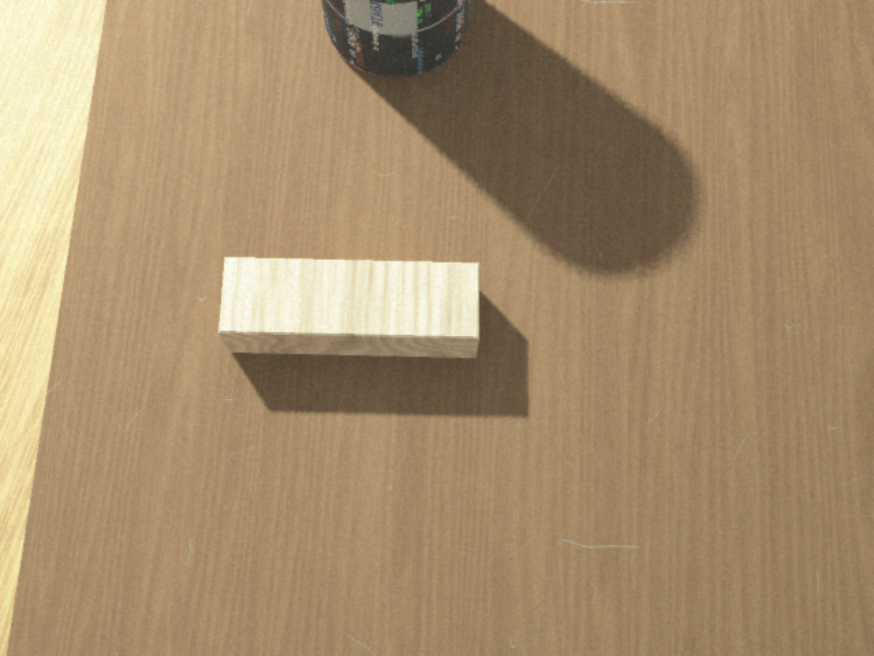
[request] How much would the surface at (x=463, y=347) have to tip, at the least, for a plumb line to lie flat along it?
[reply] 0°
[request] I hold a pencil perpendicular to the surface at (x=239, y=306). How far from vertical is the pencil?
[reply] 0°
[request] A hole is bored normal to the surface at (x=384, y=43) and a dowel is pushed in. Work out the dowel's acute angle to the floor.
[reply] 0°
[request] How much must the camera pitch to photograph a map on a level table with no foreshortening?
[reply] 17°
